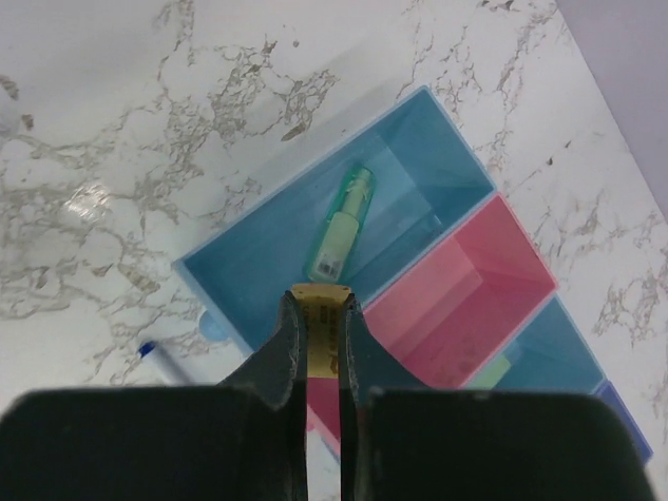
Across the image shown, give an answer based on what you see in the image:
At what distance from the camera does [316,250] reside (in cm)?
26.5

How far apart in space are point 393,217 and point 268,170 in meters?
0.094

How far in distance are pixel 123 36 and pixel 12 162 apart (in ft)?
0.321

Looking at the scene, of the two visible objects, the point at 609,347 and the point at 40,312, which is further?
the point at 609,347

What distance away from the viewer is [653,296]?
0.391m

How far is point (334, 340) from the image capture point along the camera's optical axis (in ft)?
0.459

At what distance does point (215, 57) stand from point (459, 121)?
0.185 meters

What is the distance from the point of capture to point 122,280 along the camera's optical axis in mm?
243

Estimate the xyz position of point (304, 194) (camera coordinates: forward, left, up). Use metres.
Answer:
(0.276, 0.020, 0.037)

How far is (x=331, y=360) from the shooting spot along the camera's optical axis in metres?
0.141

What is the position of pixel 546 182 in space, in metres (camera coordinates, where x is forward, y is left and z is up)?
(0.350, -0.180, 0.057)

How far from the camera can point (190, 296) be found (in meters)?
0.255

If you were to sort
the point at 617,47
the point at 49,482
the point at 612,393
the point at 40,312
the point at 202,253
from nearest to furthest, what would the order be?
the point at 49,482 < the point at 202,253 < the point at 40,312 < the point at 612,393 < the point at 617,47

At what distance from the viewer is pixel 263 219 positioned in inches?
10.52

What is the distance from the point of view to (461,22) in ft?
1.065

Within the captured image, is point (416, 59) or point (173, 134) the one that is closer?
point (173, 134)

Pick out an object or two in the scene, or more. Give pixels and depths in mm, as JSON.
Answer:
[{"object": "pale green bar", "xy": [347, 225], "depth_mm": 270}, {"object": "pink bin", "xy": [460, 283], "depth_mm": 316}]

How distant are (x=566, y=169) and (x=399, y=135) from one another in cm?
17.7
